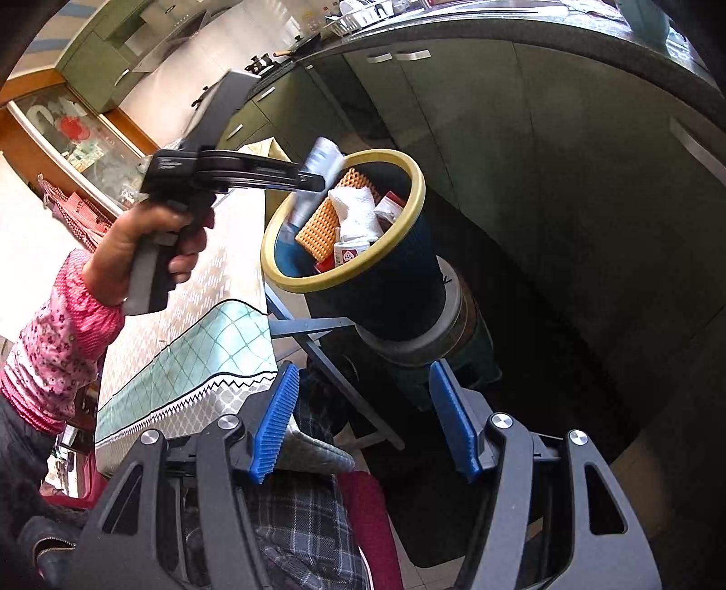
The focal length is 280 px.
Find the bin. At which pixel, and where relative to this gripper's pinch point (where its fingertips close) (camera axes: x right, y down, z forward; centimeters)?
(403, 220), offset (4.0, -11.3, 13.2)

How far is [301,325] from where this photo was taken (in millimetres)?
570

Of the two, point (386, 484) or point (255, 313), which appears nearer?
point (255, 313)

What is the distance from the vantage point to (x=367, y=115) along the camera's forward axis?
111.2 cm

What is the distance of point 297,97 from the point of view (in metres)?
1.478

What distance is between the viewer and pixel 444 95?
490 mm

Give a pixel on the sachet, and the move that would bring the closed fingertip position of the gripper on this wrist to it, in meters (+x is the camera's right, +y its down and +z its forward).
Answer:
(317, 159), offset (-0.049, -0.191, 0.149)

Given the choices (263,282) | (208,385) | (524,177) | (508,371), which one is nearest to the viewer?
(208,385)

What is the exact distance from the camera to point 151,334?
13.96 inches

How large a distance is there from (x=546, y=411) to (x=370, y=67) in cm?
115.7

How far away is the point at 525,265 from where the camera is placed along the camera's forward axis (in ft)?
2.412

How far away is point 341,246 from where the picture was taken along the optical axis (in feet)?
1.103

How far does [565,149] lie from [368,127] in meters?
1.229

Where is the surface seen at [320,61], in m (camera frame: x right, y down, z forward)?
(-0.195, -1.160, 0.988)

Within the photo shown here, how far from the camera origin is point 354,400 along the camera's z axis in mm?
672

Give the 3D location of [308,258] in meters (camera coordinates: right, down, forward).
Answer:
(-0.080, -0.063, 0.423)

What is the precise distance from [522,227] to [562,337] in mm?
341

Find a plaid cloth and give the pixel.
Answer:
(308, 521)

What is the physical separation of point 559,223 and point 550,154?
0.531 feet

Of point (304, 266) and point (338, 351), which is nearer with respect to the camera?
point (304, 266)
